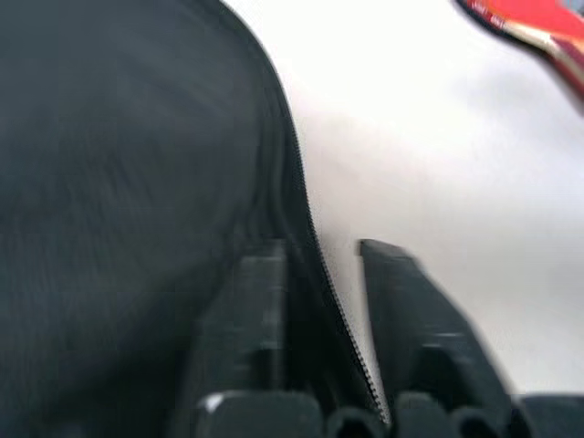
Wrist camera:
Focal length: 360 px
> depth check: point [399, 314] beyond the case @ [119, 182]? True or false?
False.
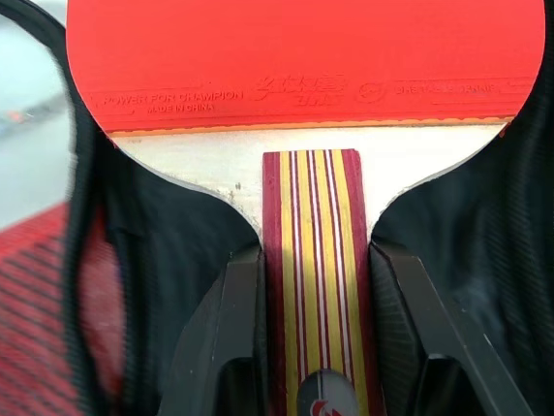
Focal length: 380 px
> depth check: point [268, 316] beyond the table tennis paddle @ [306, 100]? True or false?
False.
